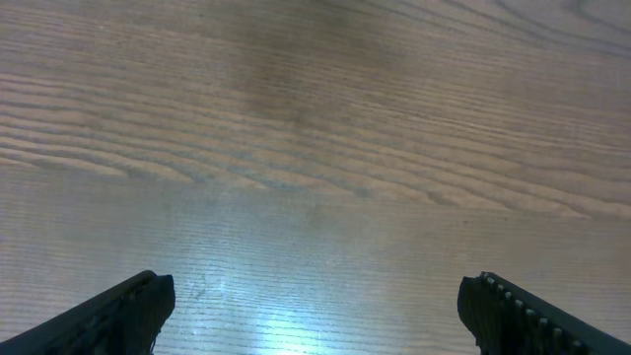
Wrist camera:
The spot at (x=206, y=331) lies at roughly 31 cm from the camera.
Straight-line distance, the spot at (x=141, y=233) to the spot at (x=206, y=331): 11 cm.
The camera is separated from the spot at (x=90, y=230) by 29 cm.
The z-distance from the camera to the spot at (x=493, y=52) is 36 cm.
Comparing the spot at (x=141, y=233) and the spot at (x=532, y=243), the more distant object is the spot at (x=532, y=243).
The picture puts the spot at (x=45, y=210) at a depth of 29 cm.
